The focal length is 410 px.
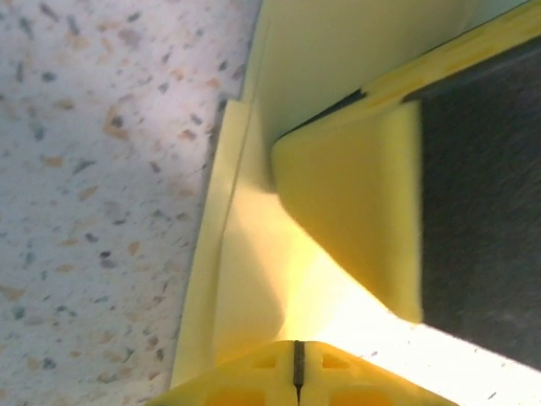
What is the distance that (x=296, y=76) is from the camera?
0.279ft

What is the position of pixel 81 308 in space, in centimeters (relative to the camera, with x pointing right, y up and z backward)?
(-3.6, -2.0, -7.9)

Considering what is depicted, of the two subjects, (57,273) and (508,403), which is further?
(508,403)

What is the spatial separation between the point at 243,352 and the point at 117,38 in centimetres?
7.2

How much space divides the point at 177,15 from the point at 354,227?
4.8 centimetres

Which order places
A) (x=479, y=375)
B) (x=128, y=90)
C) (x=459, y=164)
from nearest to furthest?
(x=459, y=164) < (x=128, y=90) < (x=479, y=375)

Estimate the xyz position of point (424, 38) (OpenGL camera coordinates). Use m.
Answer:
(0.037, 0.039, -0.096)

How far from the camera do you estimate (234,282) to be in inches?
3.61

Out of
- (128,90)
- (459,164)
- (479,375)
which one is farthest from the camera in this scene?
(479,375)

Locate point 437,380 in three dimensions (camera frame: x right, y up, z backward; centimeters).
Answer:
(5.9, -6.2, -13.7)

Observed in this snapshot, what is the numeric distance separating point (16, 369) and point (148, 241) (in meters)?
0.033

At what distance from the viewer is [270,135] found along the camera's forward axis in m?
0.086

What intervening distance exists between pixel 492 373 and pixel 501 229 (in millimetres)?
132

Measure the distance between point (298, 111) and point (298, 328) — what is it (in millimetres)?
54

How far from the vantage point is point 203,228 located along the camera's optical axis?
0.279 ft

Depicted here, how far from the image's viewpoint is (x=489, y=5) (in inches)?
4.01

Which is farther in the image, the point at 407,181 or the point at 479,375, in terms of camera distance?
the point at 479,375

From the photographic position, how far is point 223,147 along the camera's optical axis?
0.082 metres

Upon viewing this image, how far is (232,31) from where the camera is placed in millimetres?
77

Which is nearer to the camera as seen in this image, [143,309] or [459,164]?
[459,164]

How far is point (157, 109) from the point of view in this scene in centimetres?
7.5

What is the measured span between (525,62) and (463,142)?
11mm

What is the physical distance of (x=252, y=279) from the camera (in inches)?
3.67
